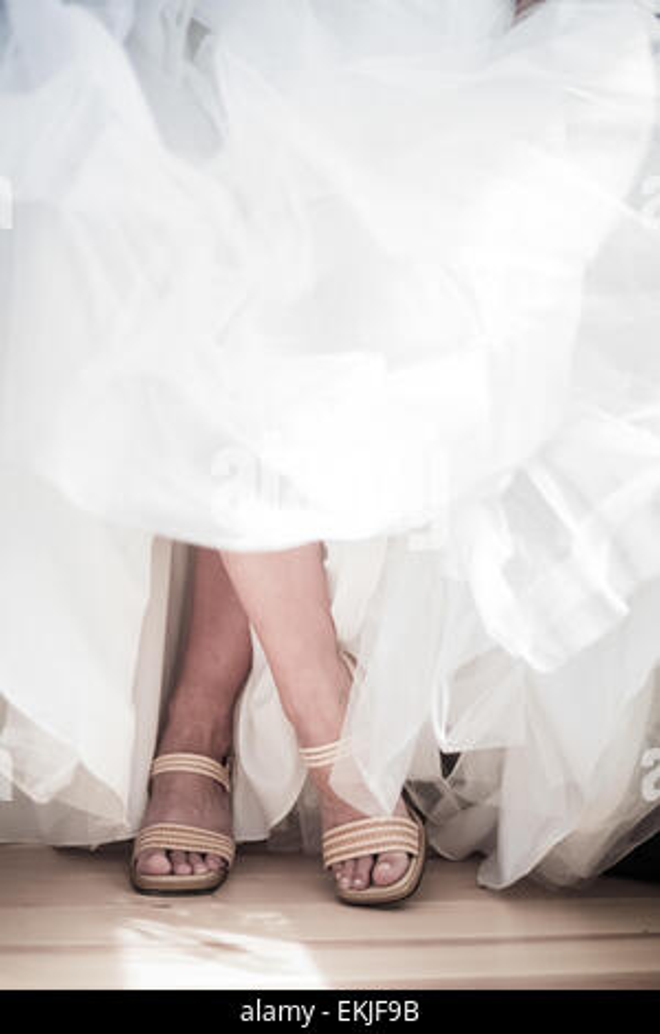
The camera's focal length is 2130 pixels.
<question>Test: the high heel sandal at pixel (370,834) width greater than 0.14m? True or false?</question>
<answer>false</answer>
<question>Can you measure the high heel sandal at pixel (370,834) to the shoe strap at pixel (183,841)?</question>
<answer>0.17m</answer>
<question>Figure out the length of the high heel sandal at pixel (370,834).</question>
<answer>0.23m</answer>
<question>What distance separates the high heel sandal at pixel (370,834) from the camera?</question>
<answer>1.93m</answer>
